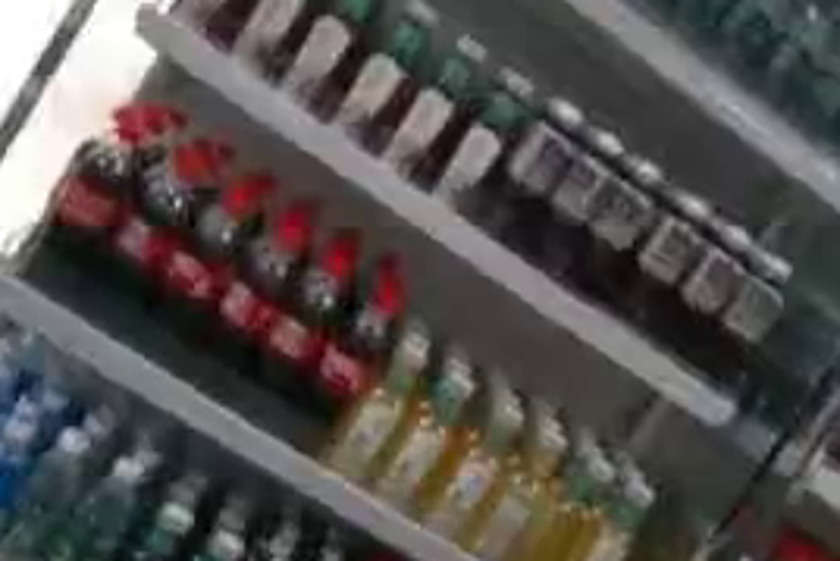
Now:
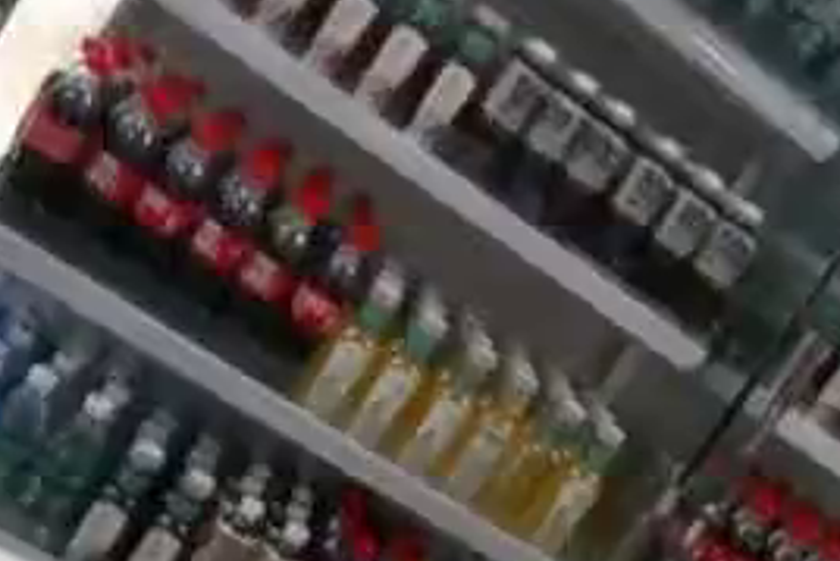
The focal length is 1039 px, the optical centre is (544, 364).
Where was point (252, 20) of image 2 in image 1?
[280, 87]
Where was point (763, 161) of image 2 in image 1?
[788, 216]
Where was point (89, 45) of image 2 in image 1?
[121, 114]
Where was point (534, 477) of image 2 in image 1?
[564, 537]
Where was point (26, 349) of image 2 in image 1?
[58, 413]
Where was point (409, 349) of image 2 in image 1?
[436, 409]
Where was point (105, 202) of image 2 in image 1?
[135, 266]
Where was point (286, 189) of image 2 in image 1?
[314, 251]
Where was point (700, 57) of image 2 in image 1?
[725, 115]
